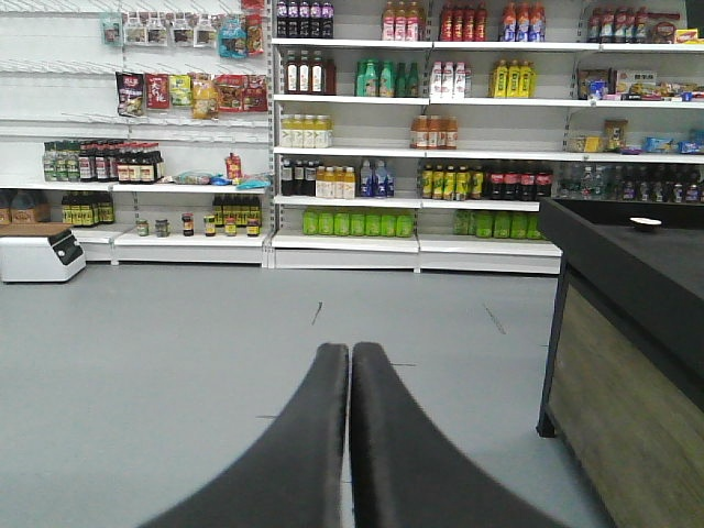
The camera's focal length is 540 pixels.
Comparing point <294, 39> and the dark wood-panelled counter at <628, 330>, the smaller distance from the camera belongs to the dark wood-panelled counter at <628, 330>.
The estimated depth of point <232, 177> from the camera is 11.1 feet.
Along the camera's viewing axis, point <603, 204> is 5.1 feet out.
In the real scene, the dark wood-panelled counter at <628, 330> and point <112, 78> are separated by 10.5 feet, point to point.
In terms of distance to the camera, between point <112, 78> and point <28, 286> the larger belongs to point <112, 78>.
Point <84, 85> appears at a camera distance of 11.0 feet.
